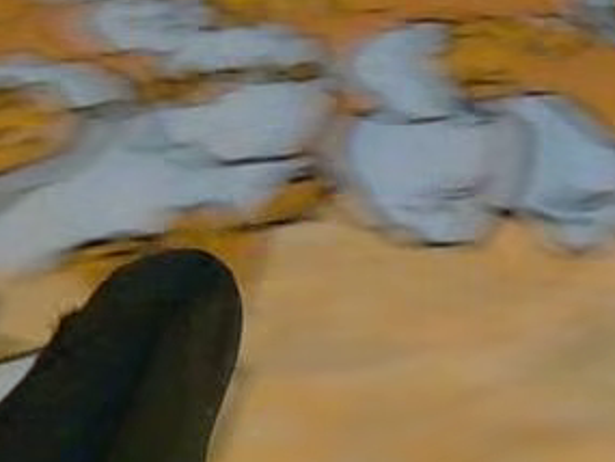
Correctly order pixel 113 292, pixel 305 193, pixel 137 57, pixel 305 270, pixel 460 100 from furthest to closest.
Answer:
1. pixel 137 57
2. pixel 460 100
3. pixel 305 193
4. pixel 305 270
5. pixel 113 292

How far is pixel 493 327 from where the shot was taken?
354 mm

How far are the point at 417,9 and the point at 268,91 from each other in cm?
15.8

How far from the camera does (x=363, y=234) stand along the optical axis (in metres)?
0.42

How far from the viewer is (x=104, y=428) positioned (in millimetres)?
68

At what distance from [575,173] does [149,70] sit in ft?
0.97

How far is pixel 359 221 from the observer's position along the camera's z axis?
428 millimetres

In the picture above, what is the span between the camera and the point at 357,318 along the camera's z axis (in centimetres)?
37.2

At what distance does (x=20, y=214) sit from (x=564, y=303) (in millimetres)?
273

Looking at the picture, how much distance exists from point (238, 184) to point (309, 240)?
0.07 m

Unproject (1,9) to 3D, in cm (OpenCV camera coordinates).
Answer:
(-23.1, -16.8, 70.1)

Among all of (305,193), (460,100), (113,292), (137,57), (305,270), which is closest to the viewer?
(113,292)

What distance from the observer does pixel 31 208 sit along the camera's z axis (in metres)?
0.47

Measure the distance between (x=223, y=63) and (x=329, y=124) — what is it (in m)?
0.12

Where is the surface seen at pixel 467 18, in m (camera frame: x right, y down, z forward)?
(0.114, -0.151, 0.620)

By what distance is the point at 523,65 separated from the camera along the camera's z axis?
0.55 m

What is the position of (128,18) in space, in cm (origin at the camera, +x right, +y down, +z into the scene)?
(-13.1, -15.7, 67.4)

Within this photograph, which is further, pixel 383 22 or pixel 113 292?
pixel 383 22

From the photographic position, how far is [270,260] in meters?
0.41

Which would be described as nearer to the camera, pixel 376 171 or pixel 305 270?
pixel 305 270

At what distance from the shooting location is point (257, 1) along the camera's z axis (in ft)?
2.23

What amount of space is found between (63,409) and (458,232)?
0.35 meters

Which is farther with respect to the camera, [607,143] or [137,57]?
[137,57]
